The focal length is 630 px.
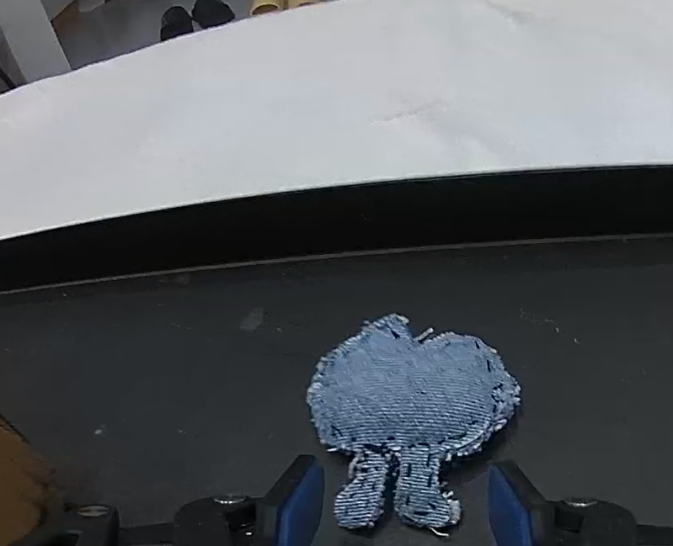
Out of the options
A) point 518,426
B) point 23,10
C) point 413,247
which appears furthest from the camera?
point 23,10

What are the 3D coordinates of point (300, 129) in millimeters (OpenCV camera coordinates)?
(-22, -84, 364)

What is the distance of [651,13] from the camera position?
38.3 cm

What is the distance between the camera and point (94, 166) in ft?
1.325

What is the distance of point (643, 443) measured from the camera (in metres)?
0.165

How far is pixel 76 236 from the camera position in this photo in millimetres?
276

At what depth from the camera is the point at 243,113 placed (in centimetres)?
39.8

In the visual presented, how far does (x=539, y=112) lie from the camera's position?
1.043 ft

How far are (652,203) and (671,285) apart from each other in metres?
0.033

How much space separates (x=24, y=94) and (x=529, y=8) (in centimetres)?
49.6

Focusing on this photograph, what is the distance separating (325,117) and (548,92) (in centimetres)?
13.0

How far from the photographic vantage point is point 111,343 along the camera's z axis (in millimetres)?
257

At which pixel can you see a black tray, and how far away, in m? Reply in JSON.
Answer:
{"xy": [321, 230], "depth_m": 0.249}

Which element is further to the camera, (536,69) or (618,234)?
(536,69)

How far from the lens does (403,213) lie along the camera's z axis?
23.7 centimetres

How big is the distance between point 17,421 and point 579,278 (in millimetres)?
235

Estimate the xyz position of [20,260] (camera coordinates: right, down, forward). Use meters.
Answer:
(-0.161, -0.009, 0.293)

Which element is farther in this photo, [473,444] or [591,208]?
[591,208]
